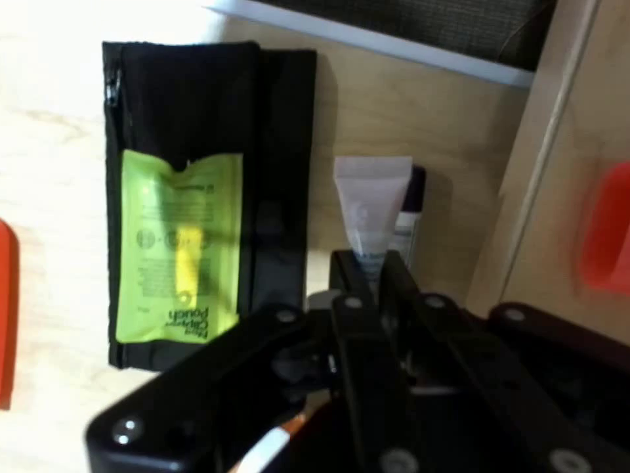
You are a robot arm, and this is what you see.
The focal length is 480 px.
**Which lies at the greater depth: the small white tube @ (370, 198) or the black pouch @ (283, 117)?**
black pouch

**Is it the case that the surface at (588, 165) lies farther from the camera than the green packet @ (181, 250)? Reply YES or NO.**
NO

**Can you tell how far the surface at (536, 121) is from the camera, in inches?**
7.1

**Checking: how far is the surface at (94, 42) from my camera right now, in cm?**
23.4

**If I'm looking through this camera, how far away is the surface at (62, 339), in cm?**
26.9

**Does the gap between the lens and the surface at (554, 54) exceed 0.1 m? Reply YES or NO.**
YES

